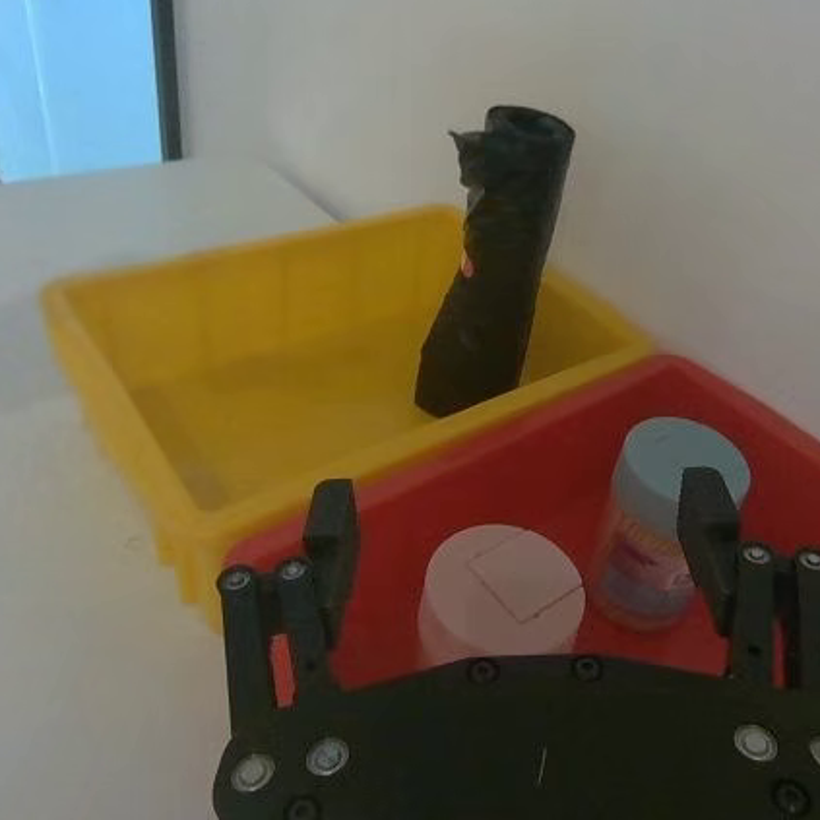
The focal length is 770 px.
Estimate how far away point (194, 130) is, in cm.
80.6
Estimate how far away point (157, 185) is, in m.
0.603
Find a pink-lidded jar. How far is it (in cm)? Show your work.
Pixel: (503, 598)
Edges: (423, 597), (580, 583)
Span in the image = √((580 − 423)² + (597 − 583)²) = 158 px
Real span ≈ 4.7 cm
Distance from the camera = focal length × real span ÷ span in the image = 770 × 4.7 ÷ 158 = 22.9 cm
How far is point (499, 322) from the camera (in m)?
0.376
